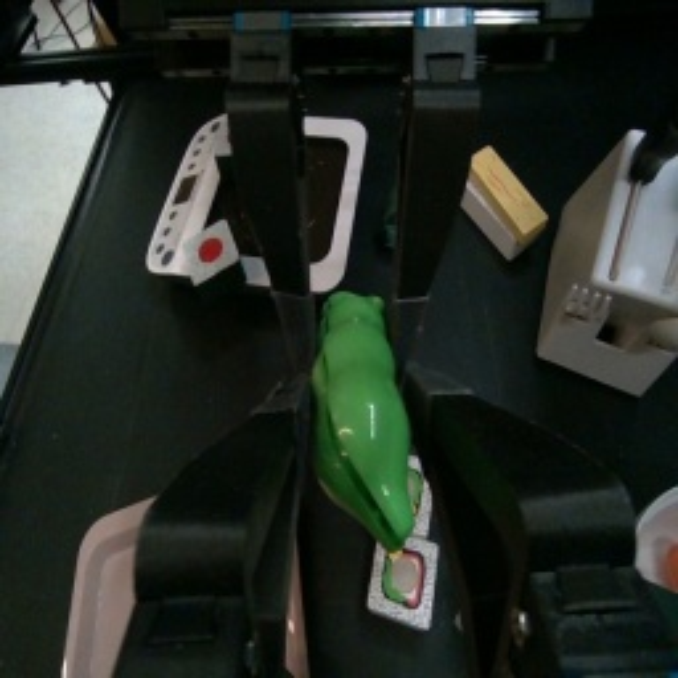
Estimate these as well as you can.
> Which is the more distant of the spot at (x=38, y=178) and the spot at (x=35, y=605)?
spot at (x=38, y=178)
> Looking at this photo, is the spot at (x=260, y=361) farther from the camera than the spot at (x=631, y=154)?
Yep
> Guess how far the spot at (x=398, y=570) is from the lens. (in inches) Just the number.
9.6
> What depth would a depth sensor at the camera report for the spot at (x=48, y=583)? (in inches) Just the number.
10.6
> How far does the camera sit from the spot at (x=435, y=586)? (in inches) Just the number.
10.0
